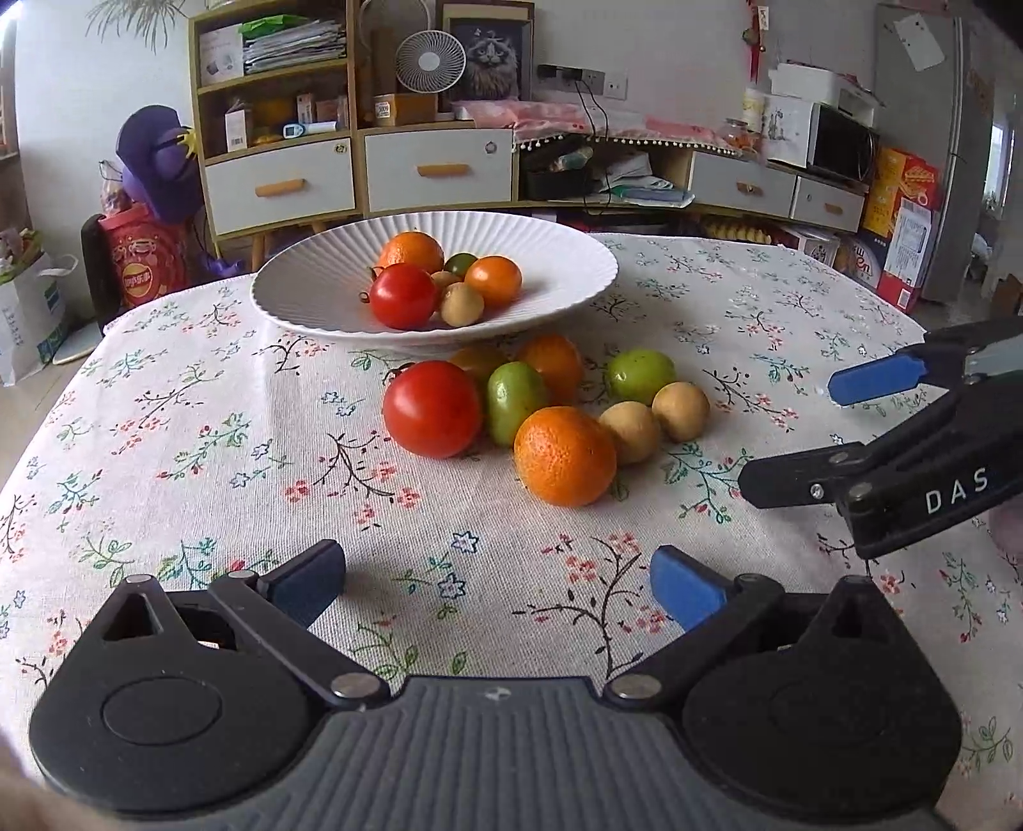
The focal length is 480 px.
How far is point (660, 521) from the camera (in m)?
0.16
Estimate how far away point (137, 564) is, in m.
0.13
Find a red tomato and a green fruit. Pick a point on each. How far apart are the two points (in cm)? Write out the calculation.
Red tomato: pixel (431, 405), depth: about 16.9 cm
Green fruit: pixel (516, 390), depth: about 17.5 cm
Difference in the image plane: about 3.1 cm
Depth difference = 17.5 - 16.9 = 0.6 cm
Distance = sqrt(difference in the image plane^2 + depth difference^2) = sqrt(3.1^2 + 0.6^2) = 3.2 cm
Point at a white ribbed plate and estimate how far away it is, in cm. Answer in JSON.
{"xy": [307, 289], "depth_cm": 24.8}
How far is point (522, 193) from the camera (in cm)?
108.7
